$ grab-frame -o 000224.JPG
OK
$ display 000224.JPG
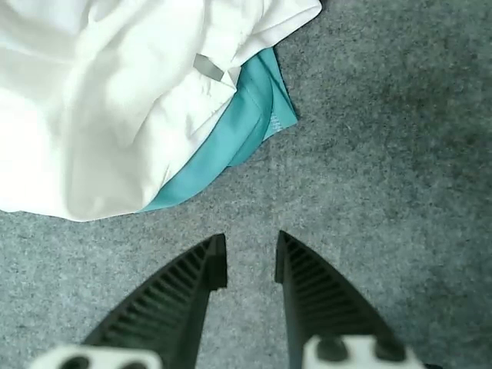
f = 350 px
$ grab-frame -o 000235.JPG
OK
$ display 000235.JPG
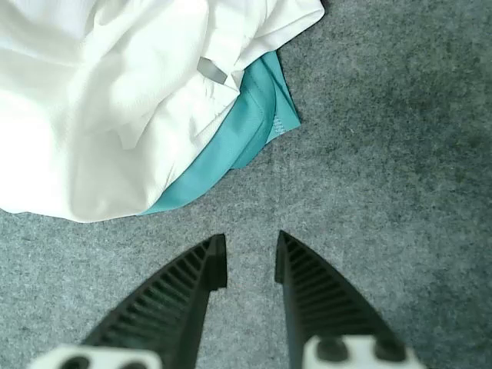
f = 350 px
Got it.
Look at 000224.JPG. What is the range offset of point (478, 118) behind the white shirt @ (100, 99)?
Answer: 1.5 in.
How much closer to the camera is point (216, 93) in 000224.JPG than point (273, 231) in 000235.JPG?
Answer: 1.6 in.
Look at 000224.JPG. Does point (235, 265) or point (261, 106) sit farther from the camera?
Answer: Point (235, 265).
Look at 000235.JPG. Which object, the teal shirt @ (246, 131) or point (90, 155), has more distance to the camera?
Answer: The teal shirt @ (246, 131).
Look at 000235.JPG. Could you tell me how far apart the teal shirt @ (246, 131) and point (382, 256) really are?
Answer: 5.0 in.
